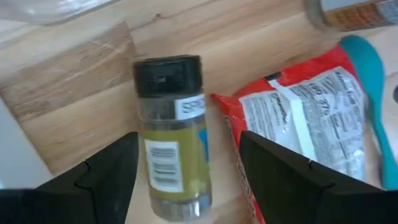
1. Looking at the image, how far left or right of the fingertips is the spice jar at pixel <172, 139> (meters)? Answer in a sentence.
Relative to the jaws, the side-to-side position of the spice jar at pixel <172, 139> is 0.010 meters to the left.
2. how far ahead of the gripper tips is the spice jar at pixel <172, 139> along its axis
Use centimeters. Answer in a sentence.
Projected onto the approach axis, the distance from the fingertips to the spice jar at pixel <172, 139> comes to 1.6 centimeters.
